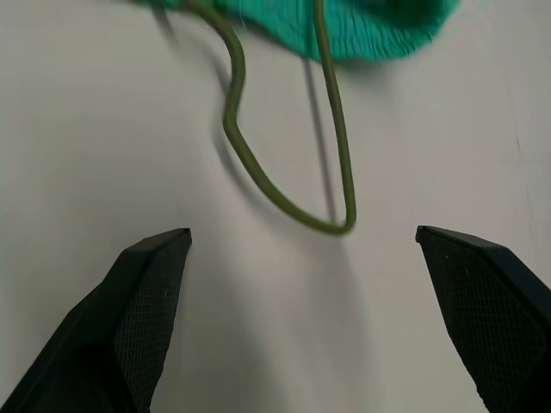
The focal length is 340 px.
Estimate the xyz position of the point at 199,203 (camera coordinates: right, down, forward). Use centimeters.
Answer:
(-2.2, -0.1, 10.5)

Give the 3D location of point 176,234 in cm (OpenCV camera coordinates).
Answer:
(-2.7, 0.8, 9.6)

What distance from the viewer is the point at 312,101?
131 millimetres

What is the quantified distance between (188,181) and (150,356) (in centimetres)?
5.1

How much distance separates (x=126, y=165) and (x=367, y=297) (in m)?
0.105

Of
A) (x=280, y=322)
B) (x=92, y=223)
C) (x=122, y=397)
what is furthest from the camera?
(x=280, y=322)

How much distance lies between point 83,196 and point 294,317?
0.078 metres

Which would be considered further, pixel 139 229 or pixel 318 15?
pixel 318 15

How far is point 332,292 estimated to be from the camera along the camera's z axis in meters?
0.132

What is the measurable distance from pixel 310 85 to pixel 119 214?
3.34 inches

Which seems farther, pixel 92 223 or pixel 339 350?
pixel 339 350

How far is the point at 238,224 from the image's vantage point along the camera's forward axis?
0.365 ft

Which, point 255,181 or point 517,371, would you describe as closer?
point 517,371

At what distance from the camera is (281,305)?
119mm

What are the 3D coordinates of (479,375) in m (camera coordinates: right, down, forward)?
(0.043, 0.035, 0.070)

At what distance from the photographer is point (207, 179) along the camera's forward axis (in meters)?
0.106

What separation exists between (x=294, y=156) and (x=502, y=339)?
3.27 inches

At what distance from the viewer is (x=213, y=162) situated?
4.22 inches

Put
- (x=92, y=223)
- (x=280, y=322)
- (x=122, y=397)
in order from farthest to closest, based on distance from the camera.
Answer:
(x=280, y=322)
(x=92, y=223)
(x=122, y=397)

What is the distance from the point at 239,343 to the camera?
10.7cm

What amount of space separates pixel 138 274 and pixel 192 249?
0.111 feet

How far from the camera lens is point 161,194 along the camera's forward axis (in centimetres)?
9.9

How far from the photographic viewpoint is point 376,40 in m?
0.139
